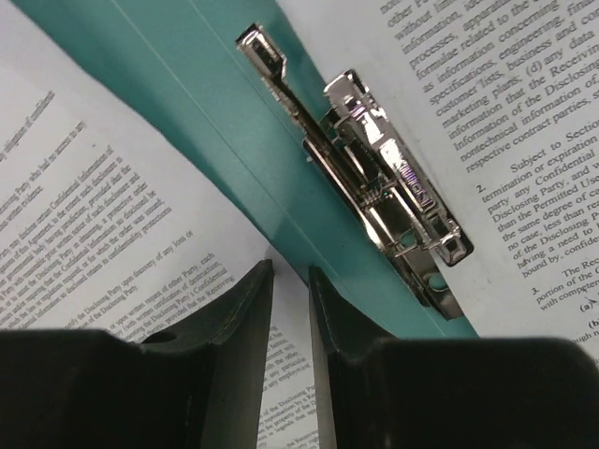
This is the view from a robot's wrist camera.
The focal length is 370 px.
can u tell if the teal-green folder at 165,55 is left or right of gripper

left

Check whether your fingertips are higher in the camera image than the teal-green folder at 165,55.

No.

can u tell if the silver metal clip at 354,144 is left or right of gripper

right

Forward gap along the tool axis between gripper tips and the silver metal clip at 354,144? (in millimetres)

Something like 20 mm.

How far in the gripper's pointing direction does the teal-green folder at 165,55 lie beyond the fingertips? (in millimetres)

Looks like 45 mm.

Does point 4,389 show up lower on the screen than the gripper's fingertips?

Yes.

